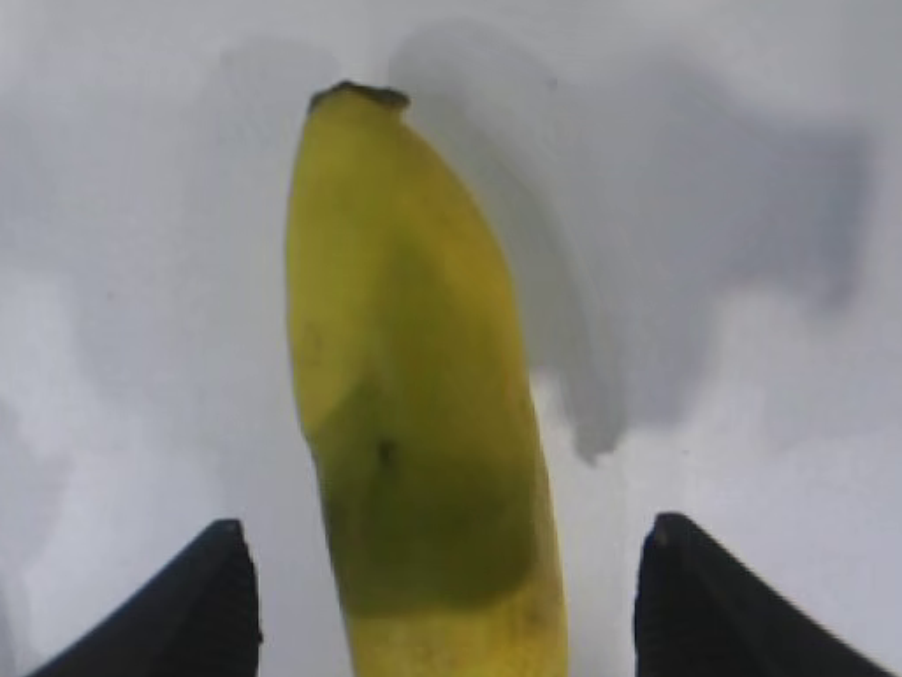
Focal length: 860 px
Measured in the wrist cam image, the banana's vertical distance from the end effector's aim line is 2.4 cm up.
The TCP must translate sideways to align with the banana, by 0.4 cm to the left.
The banana has a depth from the camera of 11.2 cm.
